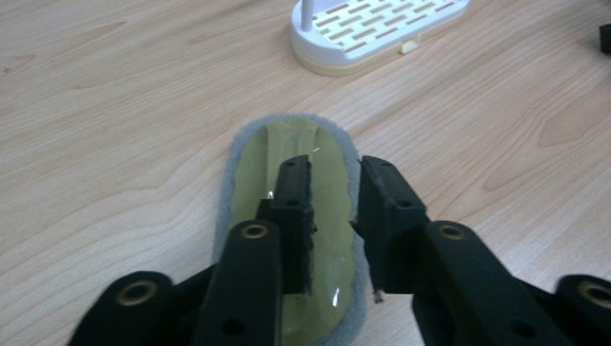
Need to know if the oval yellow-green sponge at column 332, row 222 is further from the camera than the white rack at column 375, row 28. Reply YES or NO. NO
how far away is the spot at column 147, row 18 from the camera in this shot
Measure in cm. 26.9 centimeters
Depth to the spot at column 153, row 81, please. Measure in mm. 237 millimeters
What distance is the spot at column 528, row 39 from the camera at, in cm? 26.5 centimeters
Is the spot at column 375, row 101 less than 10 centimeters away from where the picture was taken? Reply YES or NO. NO
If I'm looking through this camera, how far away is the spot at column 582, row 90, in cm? 23.9 centimeters
